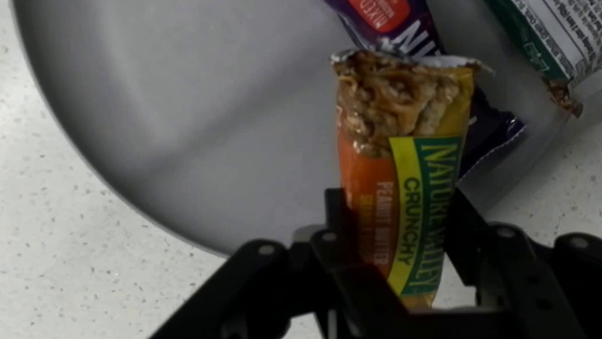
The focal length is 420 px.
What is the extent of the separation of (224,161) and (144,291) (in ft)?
0.33

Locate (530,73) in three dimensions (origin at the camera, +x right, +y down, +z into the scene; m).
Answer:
(0.114, -0.048, 0.206)

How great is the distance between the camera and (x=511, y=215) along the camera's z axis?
0.24m

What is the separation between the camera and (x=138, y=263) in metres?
0.25

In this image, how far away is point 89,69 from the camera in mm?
210

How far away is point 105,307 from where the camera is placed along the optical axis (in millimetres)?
264

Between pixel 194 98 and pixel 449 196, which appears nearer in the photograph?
pixel 449 196

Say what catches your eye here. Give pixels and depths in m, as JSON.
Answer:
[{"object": "orange bar", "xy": [398, 197], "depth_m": 0.141}]

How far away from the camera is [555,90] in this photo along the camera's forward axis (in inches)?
7.24

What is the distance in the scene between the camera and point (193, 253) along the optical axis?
0.25 meters

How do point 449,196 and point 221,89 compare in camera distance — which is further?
point 221,89

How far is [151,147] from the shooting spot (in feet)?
0.73

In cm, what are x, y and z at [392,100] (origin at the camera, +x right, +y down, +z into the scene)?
(2.8, -2.1, 12.9)

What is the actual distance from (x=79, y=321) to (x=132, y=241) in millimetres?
68

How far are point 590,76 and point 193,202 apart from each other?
200 mm

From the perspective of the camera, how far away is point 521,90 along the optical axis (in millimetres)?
209

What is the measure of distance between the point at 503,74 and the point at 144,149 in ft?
0.61

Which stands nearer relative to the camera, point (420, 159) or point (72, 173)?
point (420, 159)
